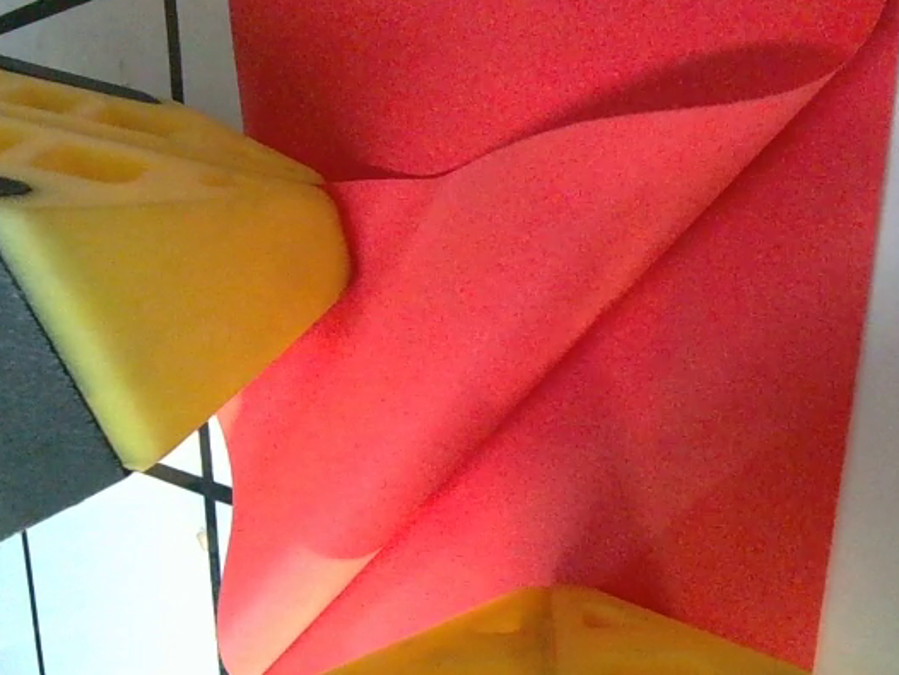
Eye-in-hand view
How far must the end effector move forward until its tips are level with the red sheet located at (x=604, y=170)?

0.9 centimeters

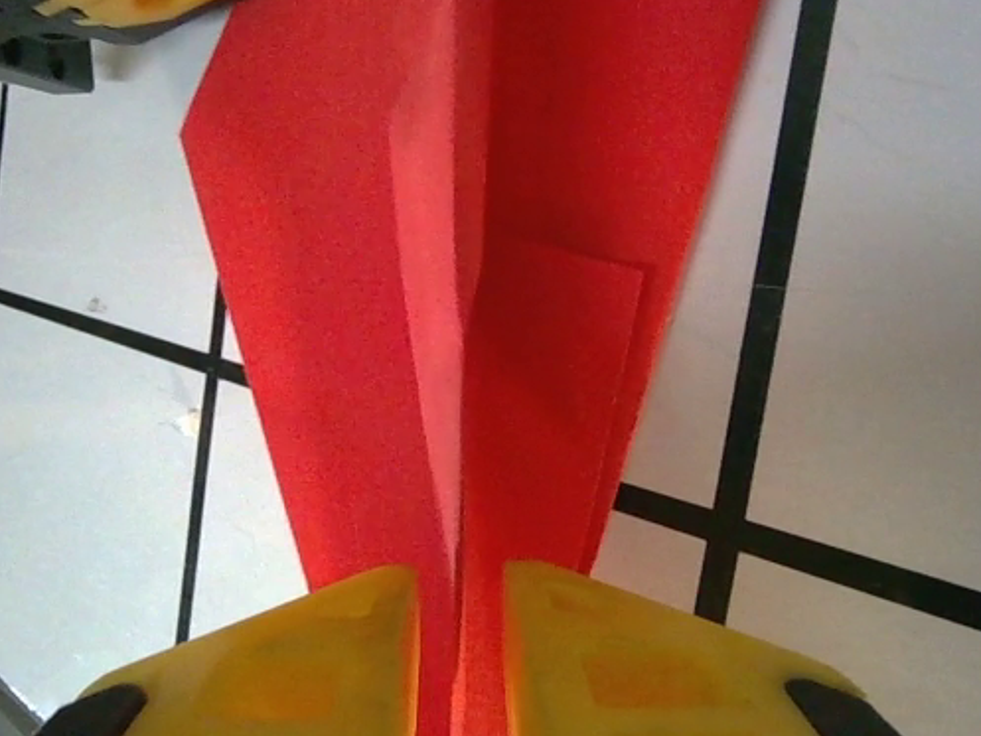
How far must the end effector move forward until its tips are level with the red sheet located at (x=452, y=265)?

3.3 centimeters

